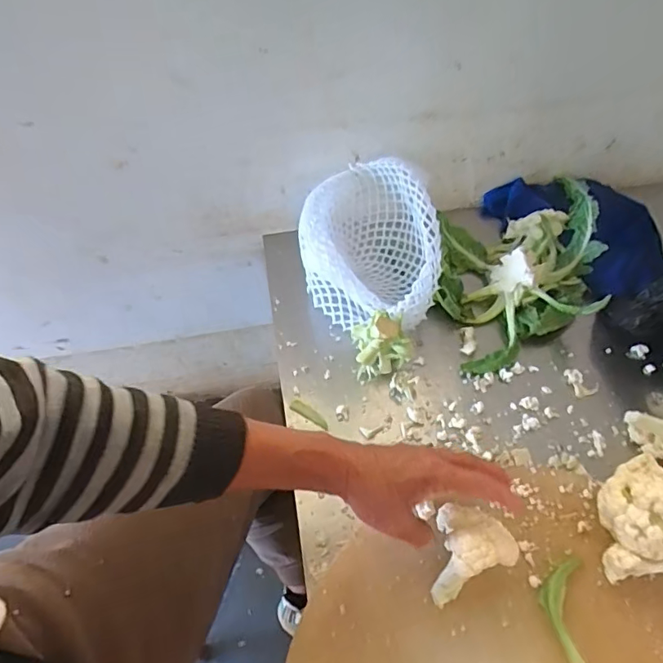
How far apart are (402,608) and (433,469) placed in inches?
5.15

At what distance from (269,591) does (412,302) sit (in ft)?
1.905

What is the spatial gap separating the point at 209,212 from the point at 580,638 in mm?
637

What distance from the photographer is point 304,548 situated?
0.474 metres

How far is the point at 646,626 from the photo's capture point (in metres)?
0.402

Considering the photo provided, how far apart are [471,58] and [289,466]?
560 mm

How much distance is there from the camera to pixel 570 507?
1.509 feet

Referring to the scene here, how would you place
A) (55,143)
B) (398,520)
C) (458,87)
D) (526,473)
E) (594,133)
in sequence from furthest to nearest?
1. (594,133)
2. (458,87)
3. (55,143)
4. (526,473)
5. (398,520)

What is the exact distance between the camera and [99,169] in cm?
59.1

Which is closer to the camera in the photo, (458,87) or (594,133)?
(458,87)

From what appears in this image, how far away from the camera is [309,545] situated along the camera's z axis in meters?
0.477

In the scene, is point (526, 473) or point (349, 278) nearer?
point (526, 473)

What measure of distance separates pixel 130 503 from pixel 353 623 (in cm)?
21.1

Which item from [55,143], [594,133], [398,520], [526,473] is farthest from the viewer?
[594,133]

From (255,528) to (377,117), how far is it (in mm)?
547

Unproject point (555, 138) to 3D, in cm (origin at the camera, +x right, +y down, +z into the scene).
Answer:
(33.4, -28.8, 74.5)

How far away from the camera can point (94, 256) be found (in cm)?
72.9

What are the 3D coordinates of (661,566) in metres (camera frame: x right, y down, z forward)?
(0.262, 0.186, 0.396)

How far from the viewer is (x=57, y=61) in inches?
16.55

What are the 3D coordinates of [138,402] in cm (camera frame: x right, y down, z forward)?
(-12.1, 4.5, 31.4)

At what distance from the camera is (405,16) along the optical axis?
1.822 ft

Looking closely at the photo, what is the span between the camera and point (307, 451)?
1.166ft
